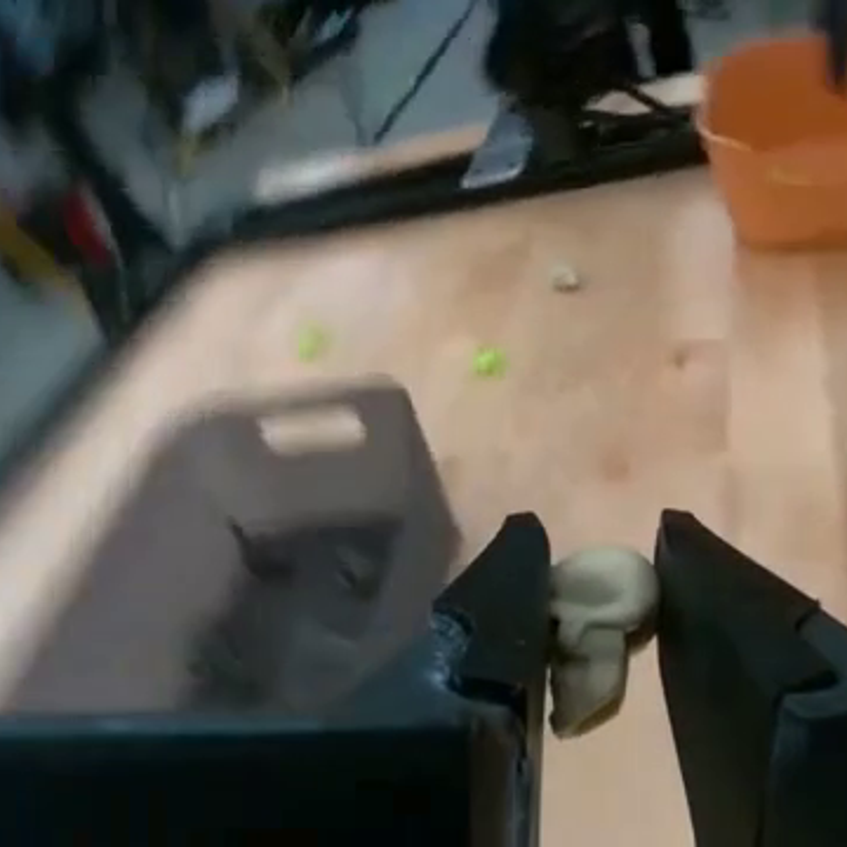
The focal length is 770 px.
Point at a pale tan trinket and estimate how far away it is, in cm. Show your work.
Position in the image: (594, 617)
Endpoints: (605, 549), (605, 721)
Span in the image = 721 - 549 = 172 px
True span ≈ 2.0 cm
Depth = focal length · true span / span in the image = 770 · 2.0 / 172 = 9.0 cm
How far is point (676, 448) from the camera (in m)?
0.37
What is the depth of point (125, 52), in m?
3.80
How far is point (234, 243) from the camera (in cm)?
71.2
